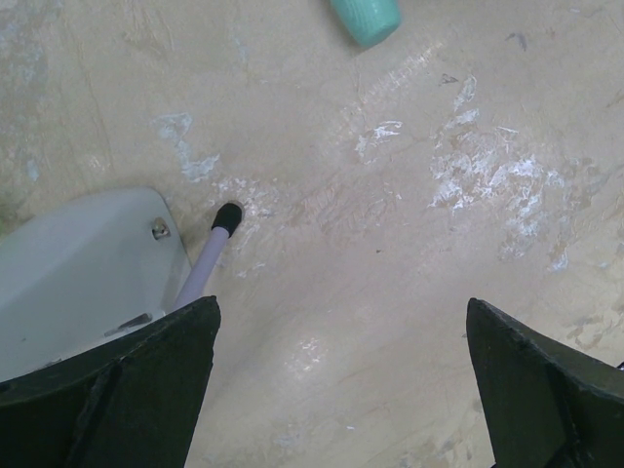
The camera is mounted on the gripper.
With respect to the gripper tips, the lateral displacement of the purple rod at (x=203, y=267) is 4.3 inches left.
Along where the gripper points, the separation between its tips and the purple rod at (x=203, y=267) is 4.2 inches.
